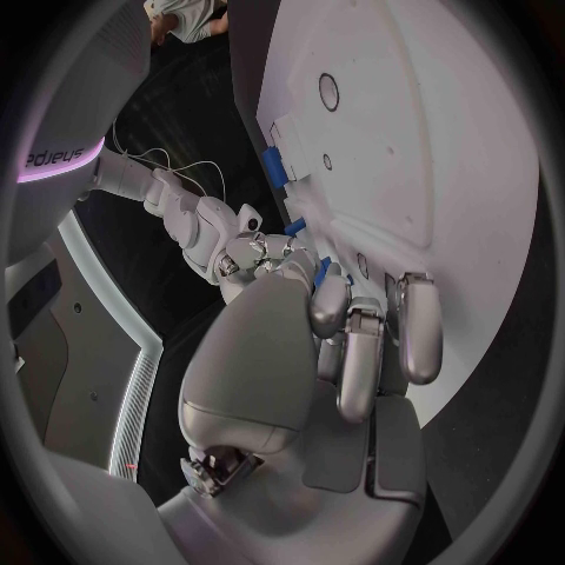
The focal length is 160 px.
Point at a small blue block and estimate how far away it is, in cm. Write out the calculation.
Pixel: (271, 158)
Endpoints: (268, 147), (281, 187)
Span in the image = √((281 − 268)² + (187 − 147)²) = 42 px
Actual span ≈ 6.0 cm
Depth = focal length × actual span ÷ span in the image = 160 × 6.0 ÷ 42 = 22.9 cm
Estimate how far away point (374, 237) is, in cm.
11.8
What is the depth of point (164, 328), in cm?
156.0
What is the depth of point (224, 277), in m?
0.223
